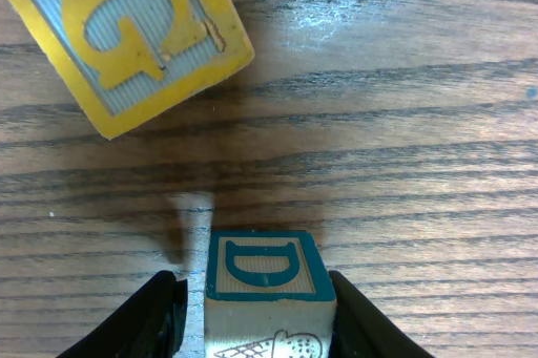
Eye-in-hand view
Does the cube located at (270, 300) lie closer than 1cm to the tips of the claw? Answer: no
